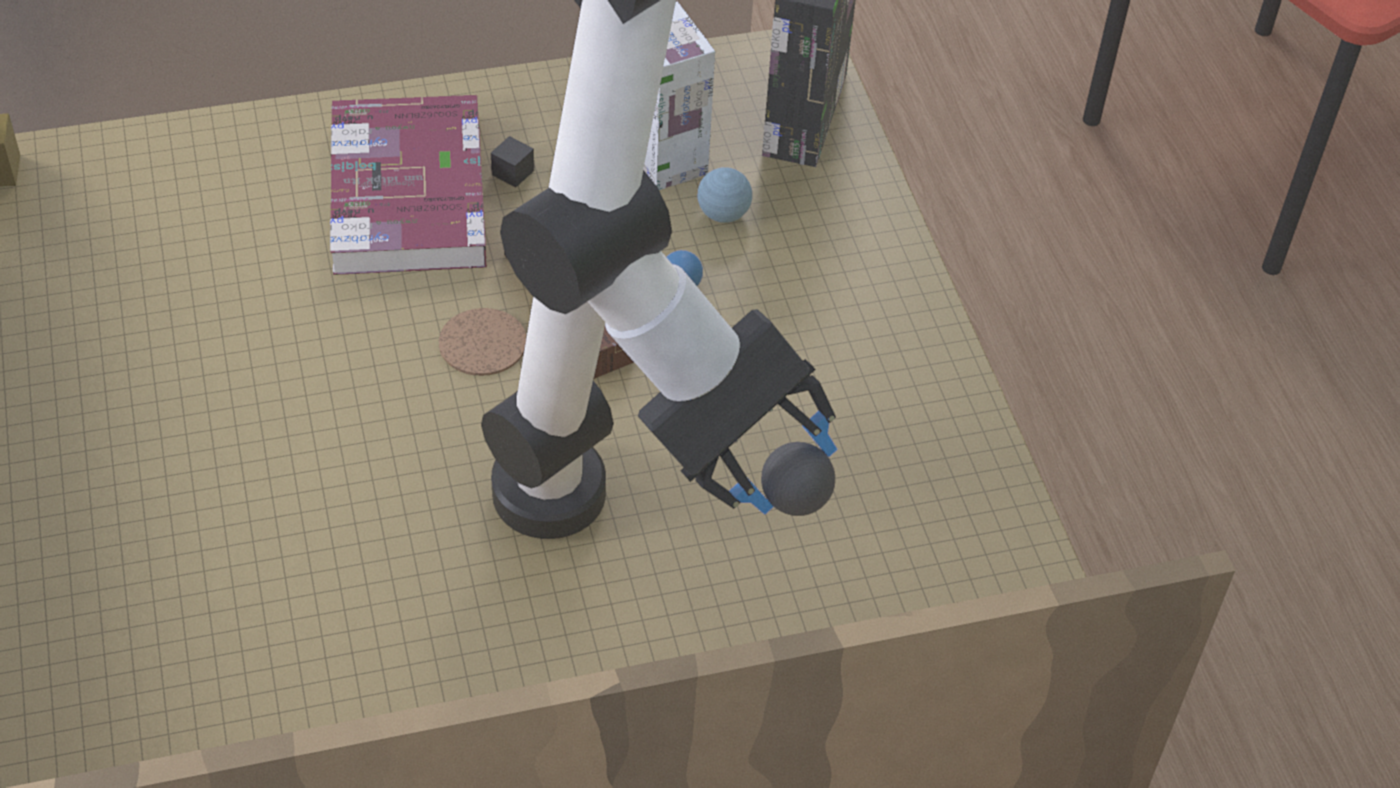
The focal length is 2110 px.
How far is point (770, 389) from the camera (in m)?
1.543
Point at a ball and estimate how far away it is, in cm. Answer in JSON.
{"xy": [798, 478], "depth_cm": 157.9}
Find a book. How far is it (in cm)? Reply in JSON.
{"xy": [406, 185], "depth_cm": 216.4}
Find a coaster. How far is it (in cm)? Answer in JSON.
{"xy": [482, 341], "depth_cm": 206.8}
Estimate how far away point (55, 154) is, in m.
2.219
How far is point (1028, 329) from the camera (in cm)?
296.4
